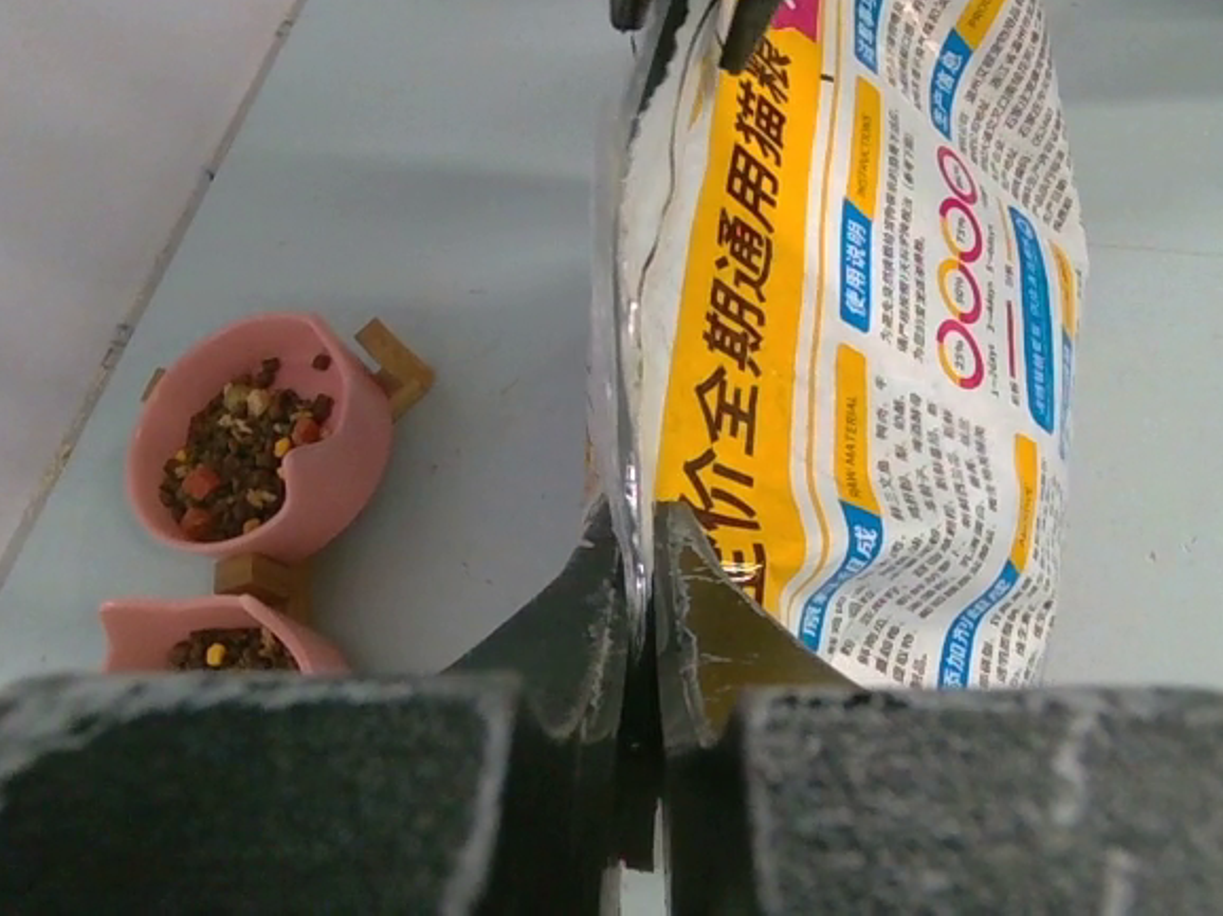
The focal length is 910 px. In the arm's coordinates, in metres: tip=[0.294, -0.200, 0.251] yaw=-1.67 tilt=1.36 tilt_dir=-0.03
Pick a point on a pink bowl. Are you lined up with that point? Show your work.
Pink bowl: pixel (331, 470)
Going straight down, the gripper lands at: (844, 731)
Gap right in the picture ≈ -0.219 m
Gap up in the picture ≈ 0.119 m
Picture right, in the arm's axes = (cos(yaw), sin(yaw)) = (cos(-1.67), sin(-1.67)) = (-0.099, -0.995)
Picture up, in the arm's axes = (-sin(yaw), cos(yaw)) = (0.995, -0.099)
Move = gap right × picture right + gap up × picture up = -0.219 × (-0.099, -0.995) + 0.119 × (0.995, -0.099) = (0.140, 0.206) m
Target = tip + move = (0.294, -0.200) + (0.140, 0.206) = (0.434, 0.006) m
Distance to move = √(0.140² + 0.206²) = 0.249 m
Lined up (within 0.02 m)? 0.249 ≥ 0.02, so no
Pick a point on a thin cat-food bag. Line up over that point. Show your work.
Thin cat-food bag: pixel (841, 265)
Going straight down, the gripper lands at: (844, 731)
Gap right in the picture ≈ 0.033 m
Gap up in the picture ≈ 0.073 m
Picture right, in the arm's axes = (cos(yaw), sin(yaw)) = (cos(-1.67), sin(-1.67)) = (-0.099, -0.995)
Picture up, in the arm's axes = (-sin(yaw), cos(yaw)) = (0.995, -0.099)
Move = gap right × picture right + gap up × picture up = 0.033 × (-0.099, -0.995) + 0.073 × (0.995, -0.099) = (0.069, -0.040) m
Target = tip + move = (0.294, -0.200) + (0.069, -0.040) = (0.363, -0.240) m
Distance to move = √(0.069² + (-0.040)²) = 0.080 m
Already lined up (within 0.02 m)? 0.080 ≥ 0.02, so no
